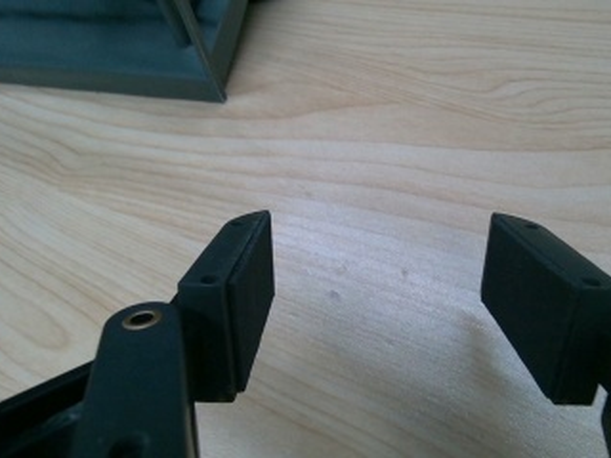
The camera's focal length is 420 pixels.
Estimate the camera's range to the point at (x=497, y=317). 10.6 cm
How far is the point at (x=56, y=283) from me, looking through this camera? 15.4 cm
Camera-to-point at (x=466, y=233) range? 13.0 cm
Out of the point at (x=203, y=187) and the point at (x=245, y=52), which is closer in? the point at (x=203, y=187)
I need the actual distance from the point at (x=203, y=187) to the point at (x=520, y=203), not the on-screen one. 11.5 cm
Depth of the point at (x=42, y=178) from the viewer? 18.6 cm
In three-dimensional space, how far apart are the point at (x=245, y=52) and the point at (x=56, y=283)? 13.2 cm
